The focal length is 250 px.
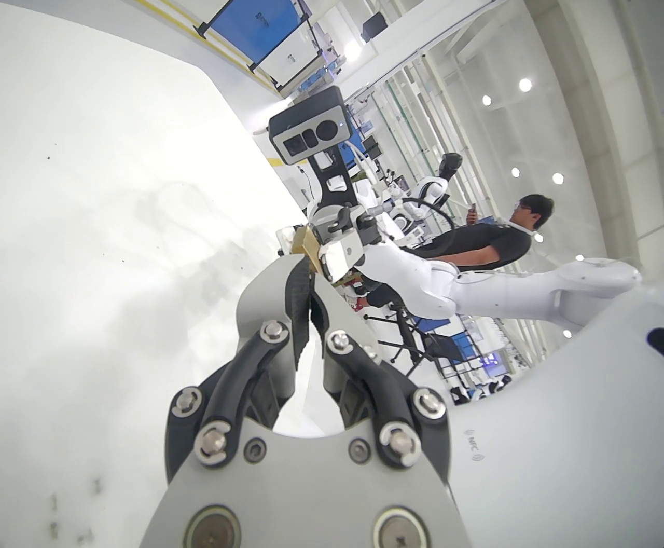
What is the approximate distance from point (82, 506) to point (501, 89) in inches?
212.80

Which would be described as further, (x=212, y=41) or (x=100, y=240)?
(x=212, y=41)

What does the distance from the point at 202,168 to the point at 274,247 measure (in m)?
0.180

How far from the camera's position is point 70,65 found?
0.817ft

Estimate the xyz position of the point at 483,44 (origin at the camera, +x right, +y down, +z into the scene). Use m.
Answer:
(2.510, -3.435, 3.341)

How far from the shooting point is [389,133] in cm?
489.8

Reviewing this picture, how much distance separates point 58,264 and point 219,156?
0.353 m

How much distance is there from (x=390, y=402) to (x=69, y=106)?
38.8 centimetres

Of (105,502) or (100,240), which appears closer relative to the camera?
(105,502)

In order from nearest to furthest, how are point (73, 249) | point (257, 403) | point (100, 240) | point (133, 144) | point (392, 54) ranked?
point (257, 403) → point (73, 249) → point (100, 240) → point (133, 144) → point (392, 54)

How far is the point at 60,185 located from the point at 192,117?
31.7 centimetres

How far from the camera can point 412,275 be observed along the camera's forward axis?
1.574 ft

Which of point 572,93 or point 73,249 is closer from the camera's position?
point 73,249

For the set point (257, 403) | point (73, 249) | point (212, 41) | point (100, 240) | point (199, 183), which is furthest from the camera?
point (212, 41)

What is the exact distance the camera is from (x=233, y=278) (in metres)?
0.342

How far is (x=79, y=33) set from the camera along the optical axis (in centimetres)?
27.4

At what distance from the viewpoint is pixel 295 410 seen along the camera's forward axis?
1.082ft

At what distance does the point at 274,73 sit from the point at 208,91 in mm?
4249

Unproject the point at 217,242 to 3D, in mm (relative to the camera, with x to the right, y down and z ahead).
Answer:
(-136, -49, 348)

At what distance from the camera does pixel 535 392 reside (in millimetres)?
288

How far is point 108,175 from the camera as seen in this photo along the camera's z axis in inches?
9.64

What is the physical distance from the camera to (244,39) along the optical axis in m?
2.814

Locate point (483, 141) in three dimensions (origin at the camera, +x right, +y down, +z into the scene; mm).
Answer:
(3056, -2446, 4291)
